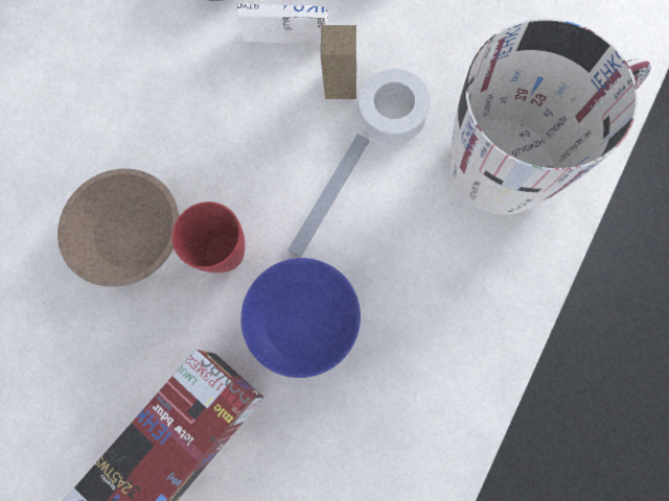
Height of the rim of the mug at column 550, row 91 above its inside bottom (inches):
4.3
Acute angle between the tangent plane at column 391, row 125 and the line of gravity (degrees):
90
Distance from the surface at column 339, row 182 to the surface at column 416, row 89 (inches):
3.7
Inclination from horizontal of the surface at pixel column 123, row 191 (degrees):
46
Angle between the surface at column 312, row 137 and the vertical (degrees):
90
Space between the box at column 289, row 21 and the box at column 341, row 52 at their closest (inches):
1.0
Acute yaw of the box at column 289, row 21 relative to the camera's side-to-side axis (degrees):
4
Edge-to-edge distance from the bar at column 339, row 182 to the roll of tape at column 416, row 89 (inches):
0.2
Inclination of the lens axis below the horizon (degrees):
76
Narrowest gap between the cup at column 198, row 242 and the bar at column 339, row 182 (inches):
1.3
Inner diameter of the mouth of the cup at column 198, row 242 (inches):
1.7
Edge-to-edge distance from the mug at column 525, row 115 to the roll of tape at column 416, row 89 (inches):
1.0
